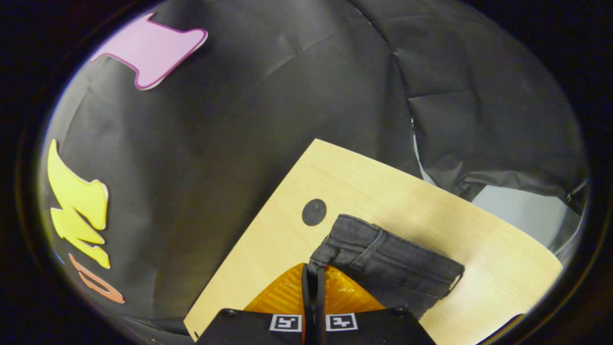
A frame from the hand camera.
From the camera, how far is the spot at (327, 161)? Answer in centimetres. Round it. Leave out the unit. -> 40
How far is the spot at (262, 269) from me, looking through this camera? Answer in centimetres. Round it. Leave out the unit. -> 35
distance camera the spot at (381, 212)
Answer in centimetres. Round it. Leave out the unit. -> 27
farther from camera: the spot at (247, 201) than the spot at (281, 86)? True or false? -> True.
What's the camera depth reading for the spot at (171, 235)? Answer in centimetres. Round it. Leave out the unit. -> 33
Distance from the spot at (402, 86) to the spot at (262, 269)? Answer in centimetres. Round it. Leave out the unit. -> 75
